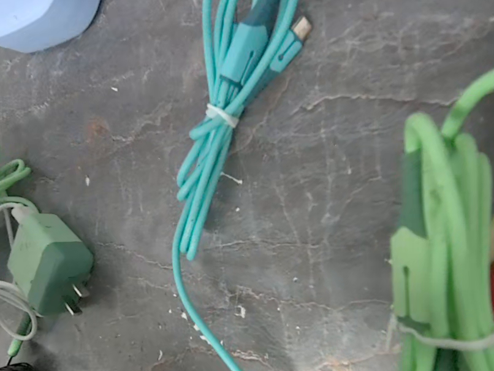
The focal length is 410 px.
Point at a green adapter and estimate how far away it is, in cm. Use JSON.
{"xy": [51, 259], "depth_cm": 23.1}
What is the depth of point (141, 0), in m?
0.218
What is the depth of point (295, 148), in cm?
17.2
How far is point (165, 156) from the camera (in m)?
0.213
